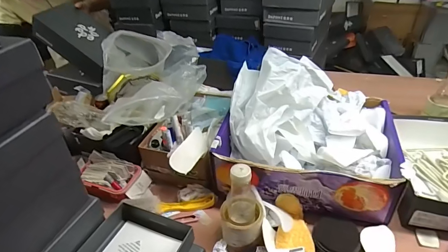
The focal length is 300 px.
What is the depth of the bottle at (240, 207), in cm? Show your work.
Edges: (242, 163), (242, 251)
Physical span ~ 17.9 cm
Span in pixels = 251 - 163 = 88 px
Depth = focal length * physical span / span in pixels = 300 * 17.9 / 88 = 61.0 cm
